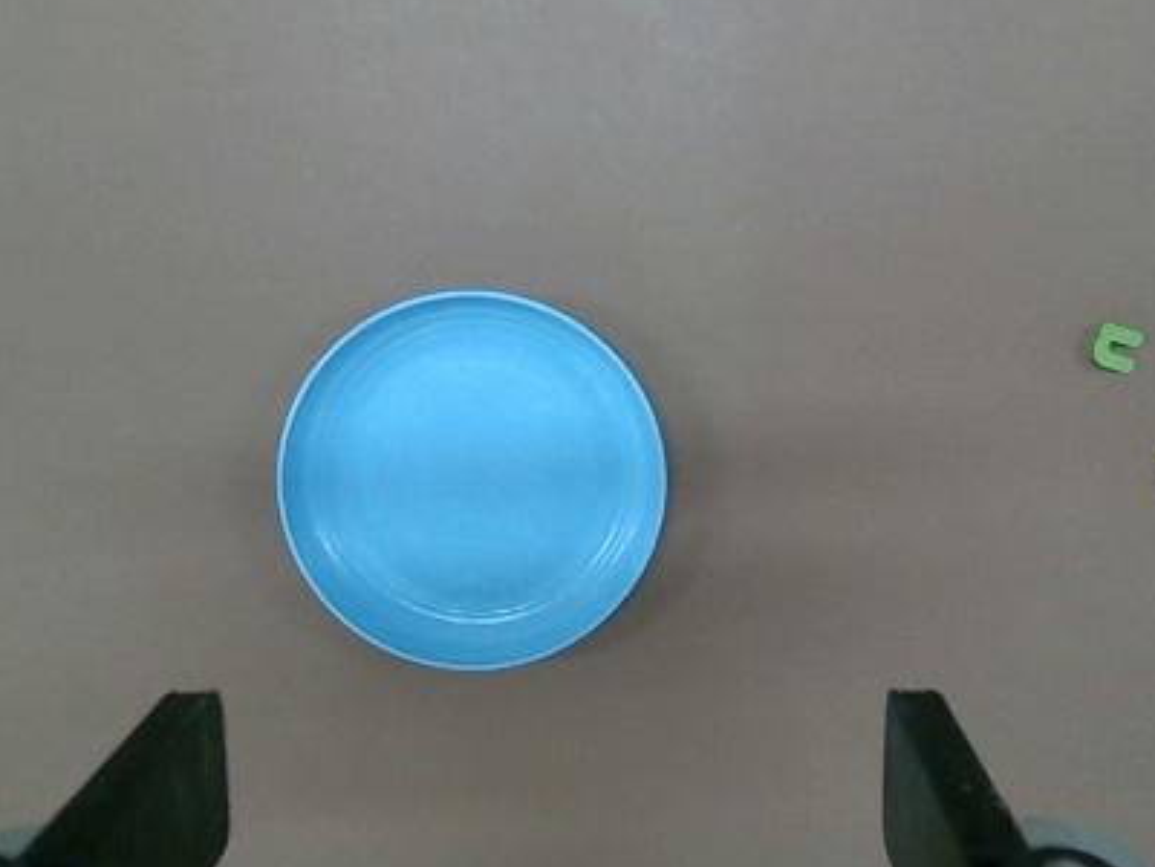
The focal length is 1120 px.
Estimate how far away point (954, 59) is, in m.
0.58
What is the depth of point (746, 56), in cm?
58.1
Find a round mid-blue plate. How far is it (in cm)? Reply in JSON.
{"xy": [469, 443], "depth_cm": 58.7}
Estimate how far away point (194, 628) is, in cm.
59.6
